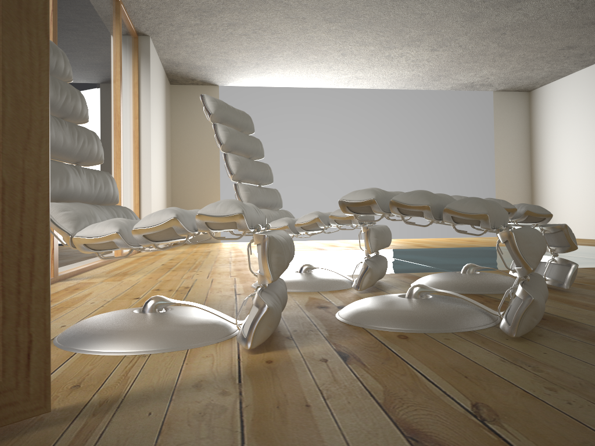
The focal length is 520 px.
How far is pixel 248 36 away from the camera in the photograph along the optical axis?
232 inches

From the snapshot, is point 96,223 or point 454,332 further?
point 454,332

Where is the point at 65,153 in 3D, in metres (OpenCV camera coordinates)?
(-0.72, -0.17, 1.61)

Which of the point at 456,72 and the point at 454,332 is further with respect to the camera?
the point at 456,72

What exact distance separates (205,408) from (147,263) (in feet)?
11.1

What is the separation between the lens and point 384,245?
8.20ft

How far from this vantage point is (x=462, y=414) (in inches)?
34.4

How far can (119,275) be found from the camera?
10.7 feet

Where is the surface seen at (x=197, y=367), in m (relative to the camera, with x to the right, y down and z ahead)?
(-0.23, 0.37, 1.18)

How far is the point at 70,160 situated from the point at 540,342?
152 centimetres

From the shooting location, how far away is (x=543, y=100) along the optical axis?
329 inches

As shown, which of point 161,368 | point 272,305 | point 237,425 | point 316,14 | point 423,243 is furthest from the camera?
point 423,243

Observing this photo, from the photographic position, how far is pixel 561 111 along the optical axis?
7925 mm

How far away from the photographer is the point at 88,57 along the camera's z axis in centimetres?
378

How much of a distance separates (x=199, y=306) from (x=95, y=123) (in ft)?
9.37

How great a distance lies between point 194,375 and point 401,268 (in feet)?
8.17

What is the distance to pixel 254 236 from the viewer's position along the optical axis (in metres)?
1.34

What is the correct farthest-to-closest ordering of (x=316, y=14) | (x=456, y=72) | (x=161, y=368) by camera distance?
(x=456, y=72), (x=316, y=14), (x=161, y=368)

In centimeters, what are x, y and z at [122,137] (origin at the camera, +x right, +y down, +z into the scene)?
(-166, -66, 487)

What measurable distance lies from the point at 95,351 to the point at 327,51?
5745 millimetres

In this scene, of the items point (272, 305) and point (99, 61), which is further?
point (99, 61)

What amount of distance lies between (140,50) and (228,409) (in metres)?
5.61

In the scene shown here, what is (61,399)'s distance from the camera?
38.7 inches
